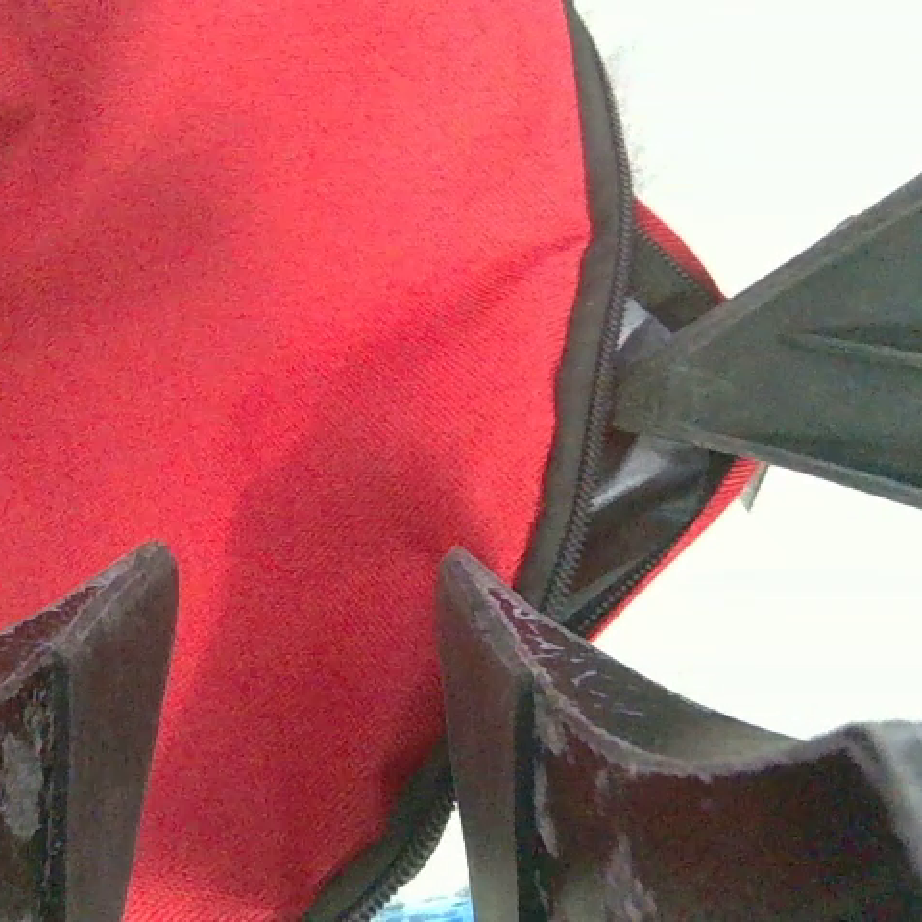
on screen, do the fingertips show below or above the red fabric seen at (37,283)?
below
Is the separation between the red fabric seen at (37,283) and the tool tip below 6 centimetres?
no
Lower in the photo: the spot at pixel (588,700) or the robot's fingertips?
the spot at pixel (588,700)
